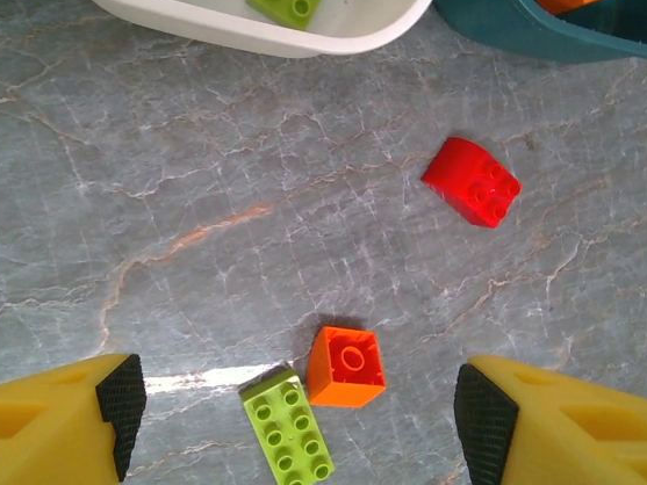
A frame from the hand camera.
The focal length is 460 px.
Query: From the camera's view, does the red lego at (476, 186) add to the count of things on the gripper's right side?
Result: Yes.
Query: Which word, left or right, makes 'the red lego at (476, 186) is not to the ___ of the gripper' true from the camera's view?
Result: Left.
